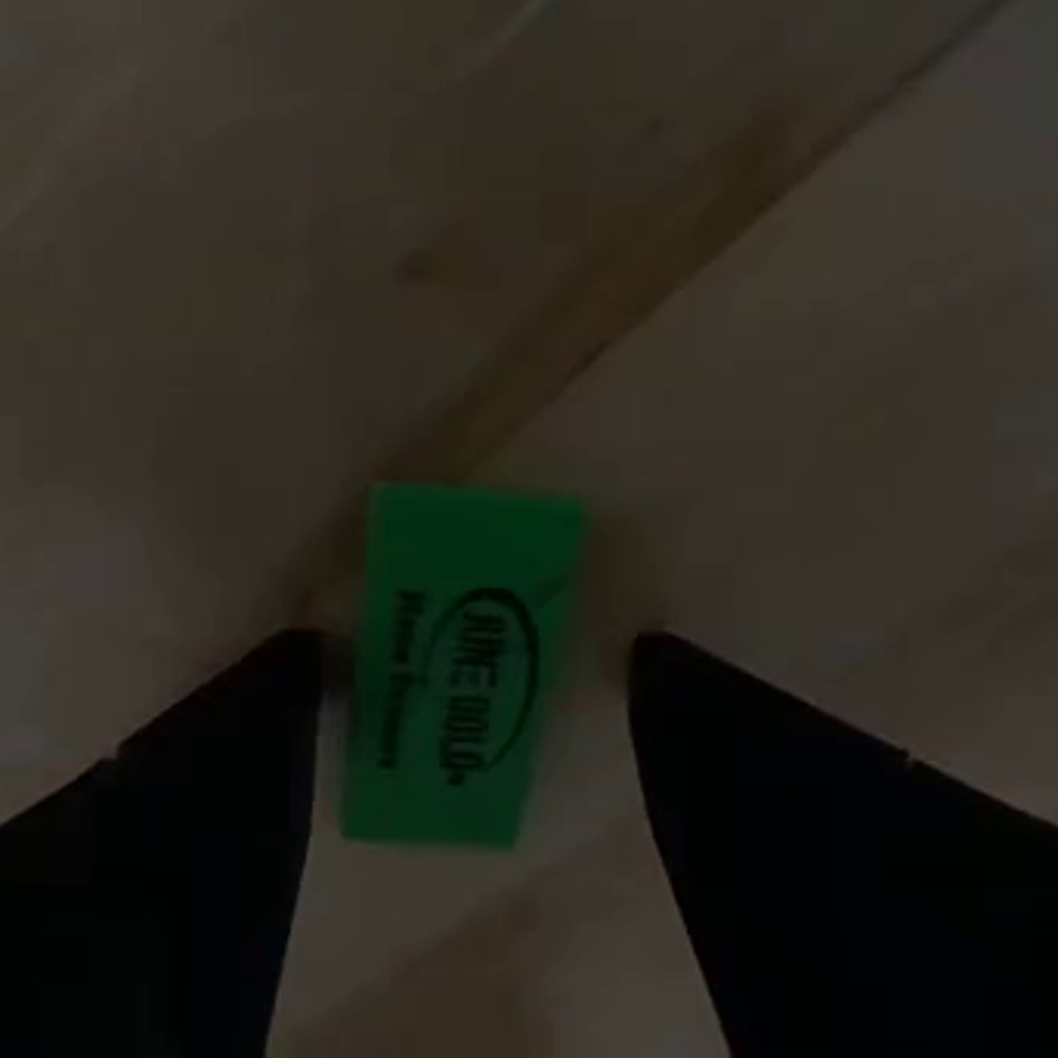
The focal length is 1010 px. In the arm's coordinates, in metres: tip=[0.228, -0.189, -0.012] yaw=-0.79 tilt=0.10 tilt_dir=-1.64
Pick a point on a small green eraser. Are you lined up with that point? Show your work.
Small green eraser: pixel (462, 663)
Spot straight below the gripper: (487, 679)
Gap right in the picture ≈ -0.003 m
Gap up in the picture ≈ 0.003 m
Picture right, in the arm's axes = (cos(yaw), sin(yaw)) = (cos(-0.79), sin(-0.79)) = (0.704, -0.710)
Picture up, in the arm's axes = (-sin(yaw), cos(yaw)) = (0.710, 0.704)
Move = gap right * picture right + gap up * picture up = -0.003 * (0.704, -0.710) + 0.003 * (0.710, 0.704) = (0.000, 0.004) m
Goal = tip + move = (0.228, -0.189) + (0.000, 0.004) = (0.228, -0.185) m
Length of the move = sqrt(0.000^2 + 0.004^2) = 0.004 m
Lined up (within 0.02 m)? 0.004 < 0.02, so yes
